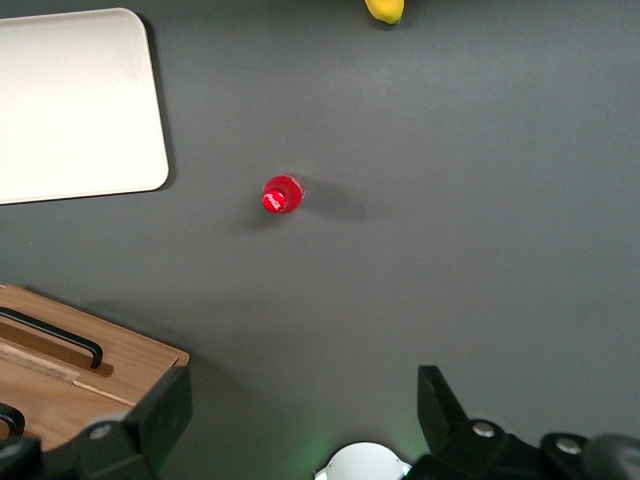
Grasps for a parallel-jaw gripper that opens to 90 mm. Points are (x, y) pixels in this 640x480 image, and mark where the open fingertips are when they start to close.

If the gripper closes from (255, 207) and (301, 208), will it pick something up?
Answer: Yes

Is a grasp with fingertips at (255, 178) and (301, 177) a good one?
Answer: No

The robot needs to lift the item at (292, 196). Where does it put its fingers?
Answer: [[279, 225], [290, 172]]

